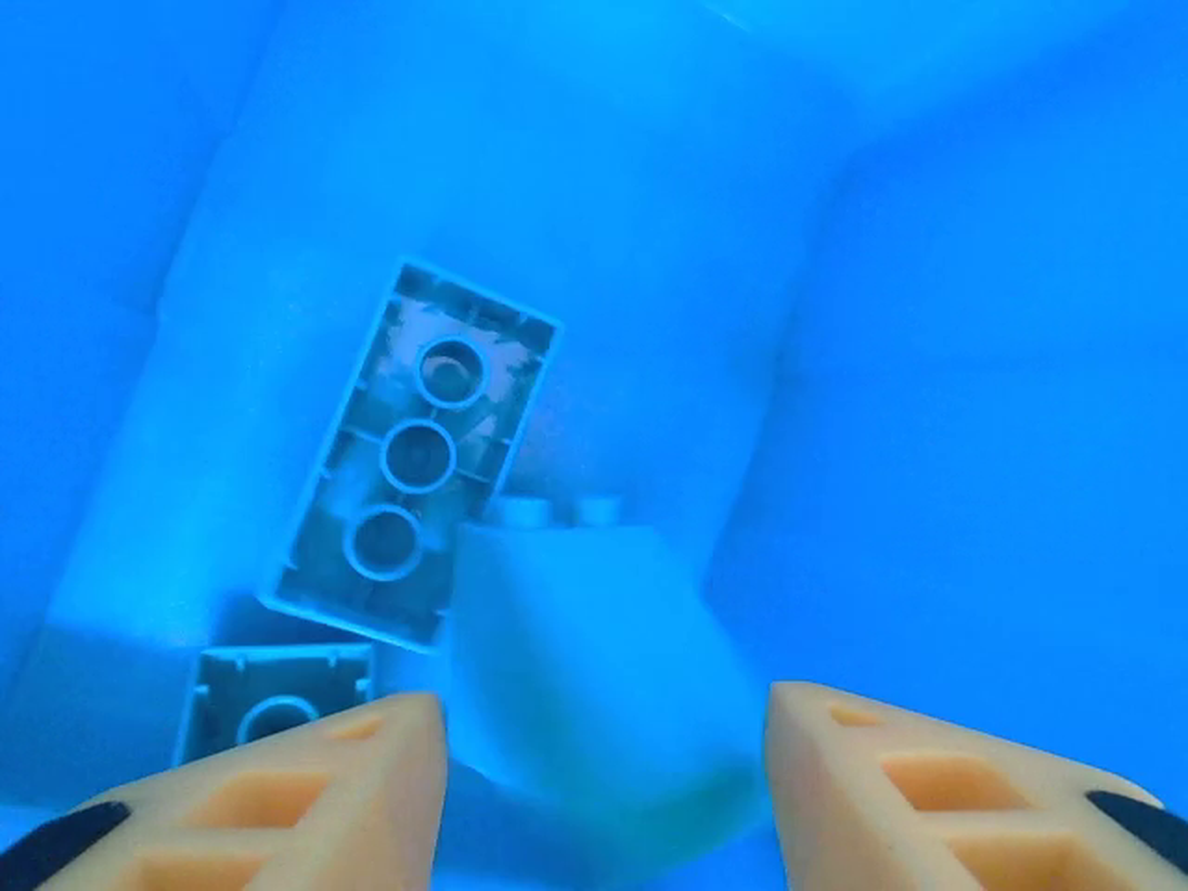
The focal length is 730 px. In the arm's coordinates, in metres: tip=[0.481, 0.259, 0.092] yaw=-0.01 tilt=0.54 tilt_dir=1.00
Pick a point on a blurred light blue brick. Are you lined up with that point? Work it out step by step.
Blurred light blue brick: at (585, 678)
Spot straight below the gripper: (601, 716)
Offset right in the picture ≈ -0.001 m
Offset up in the picture ≈ 0.004 m
Picture right, in the arm's axes = (cos(yaw), sin(yaw)) = (cos(-0.01), sin(-0.01)) = (1.000, -0.010)
Picture up, in the arm's axes = (-sin(yaw), cos(yaw)) = (0.010, 1.000)
Move = offset right × picture right + offset up × picture up = -0.001 × (1.000, -0.010) + 0.004 × (0.010, 1.000) = (-0.001, 0.004) m
Goal = tip + move = (0.481, 0.259) + (-0.001, 0.004) = (0.480, 0.263) m
Length of the move = √((-0.001)² + 0.004²) = 0.004 m
Lined up (within 0.02 m)? 0.004 < 0.02, so yes
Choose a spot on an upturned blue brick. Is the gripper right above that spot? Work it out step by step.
Upturned blue brick: at (413, 455)
Spot straight below the gripper: (601, 716)
Offset right in the picture ≈ -0.020 m
Offset up in the picture ≈ 0.035 m
Picture right, in the arm's axes = (cos(yaw), sin(yaw)) = (cos(-0.01), sin(-0.01)) = (1.000, -0.010)
Picture up, in the arm's axes = (-sin(yaw), cos(yaw)) = (0.010, 1.000)
Move = offset right × picture right + offset up × picture up = -0.020 × (1.000, -0.010) + 0.035 × (0.010, 1.000) = (-0.020, 0.035) m
Goal = tip + move = (0.481, 0.259) + (-0.020, 0.035) = (0.461, 0.294) m
Length of the move = √((-0.020)² + 0.035²) = 0.040 m
Lined up (within 0.02 m)? 0.040 ≥ 0.02, so no
